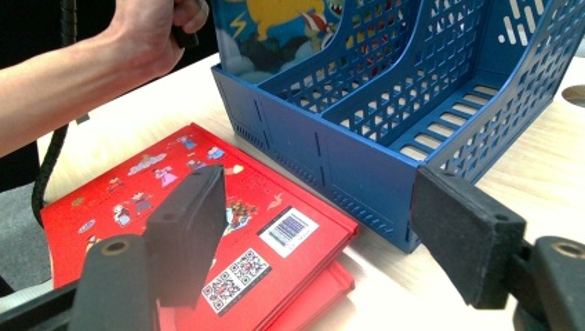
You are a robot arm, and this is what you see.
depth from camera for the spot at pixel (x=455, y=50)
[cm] 30.6cm.
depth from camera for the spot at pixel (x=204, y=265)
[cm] 8.2cm.
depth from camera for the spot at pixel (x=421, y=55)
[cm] 27.3cm.
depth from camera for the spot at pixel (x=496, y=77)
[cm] 34.4cm.
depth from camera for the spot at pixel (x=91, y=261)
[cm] 6.0cm.
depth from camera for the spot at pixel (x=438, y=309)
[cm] 19.0cm.
